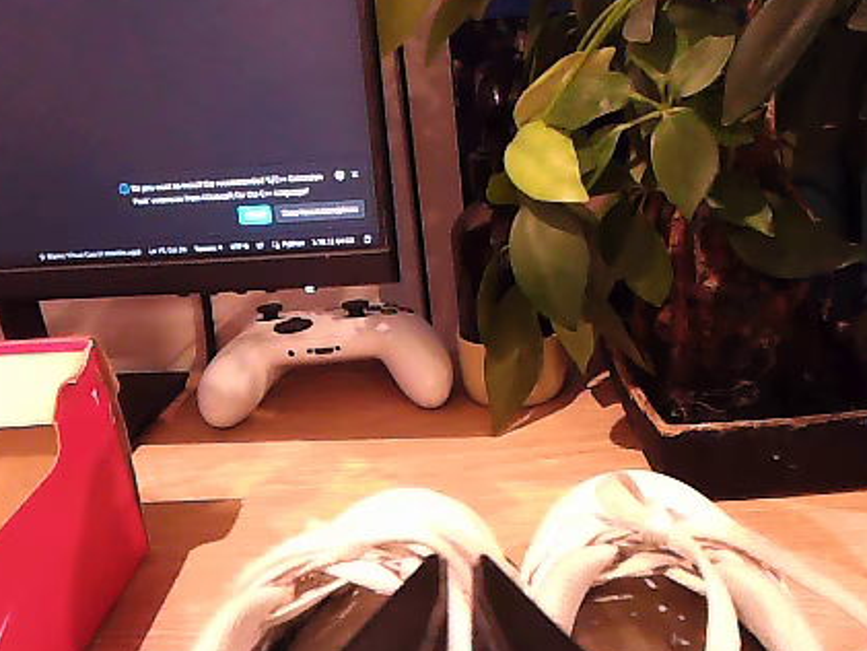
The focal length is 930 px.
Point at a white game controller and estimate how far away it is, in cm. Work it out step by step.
Pixel: (363, 330)
Endpoints: (207, 369), (441, 346)
Size in pixels = sqrt((441 - 207)^2 + (369 - 346)^2) = 235 px
Physical size ≈ 14.5 cm
Distance = focal length * physical size / size in pixels = 930 * 14.5 / 235 = 57.4 cm
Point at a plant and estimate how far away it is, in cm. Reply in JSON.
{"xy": [730, 40], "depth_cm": 37.3}
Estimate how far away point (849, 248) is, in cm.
42.4
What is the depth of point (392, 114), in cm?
44.5
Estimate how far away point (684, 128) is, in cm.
37.4
